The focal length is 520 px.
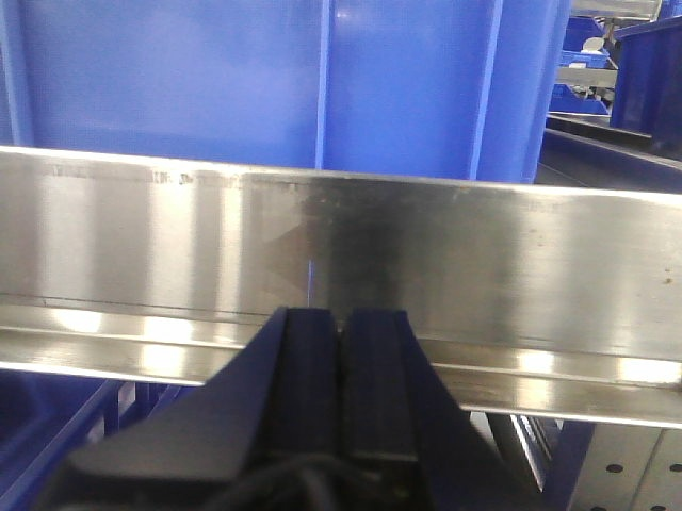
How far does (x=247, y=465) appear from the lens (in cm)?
6.2

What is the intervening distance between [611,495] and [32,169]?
0.41m

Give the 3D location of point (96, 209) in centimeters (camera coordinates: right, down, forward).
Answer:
(-9.2, -0.9, 21.0)

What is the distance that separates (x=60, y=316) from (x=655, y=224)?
0.786ft

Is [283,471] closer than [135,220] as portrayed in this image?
Yes

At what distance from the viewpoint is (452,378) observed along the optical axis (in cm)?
21.7

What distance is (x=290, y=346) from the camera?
0.10 m

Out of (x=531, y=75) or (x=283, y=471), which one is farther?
(x=531, y=75)

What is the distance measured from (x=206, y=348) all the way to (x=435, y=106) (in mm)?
140

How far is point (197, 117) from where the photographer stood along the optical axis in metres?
0.23

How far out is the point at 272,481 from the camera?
61 millimetres

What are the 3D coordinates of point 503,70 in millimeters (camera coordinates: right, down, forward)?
(71, -66, 215)

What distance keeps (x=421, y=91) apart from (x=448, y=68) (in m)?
0.01

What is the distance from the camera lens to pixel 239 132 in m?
0.23

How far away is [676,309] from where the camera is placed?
194 mm

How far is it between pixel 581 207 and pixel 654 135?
61.3 centimetres

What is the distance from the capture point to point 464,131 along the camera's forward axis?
0.746 ft

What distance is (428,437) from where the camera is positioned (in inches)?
2.96

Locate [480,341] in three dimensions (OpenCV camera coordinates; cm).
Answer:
(6.1, 4.4, 21.3)

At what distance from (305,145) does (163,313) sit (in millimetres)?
94
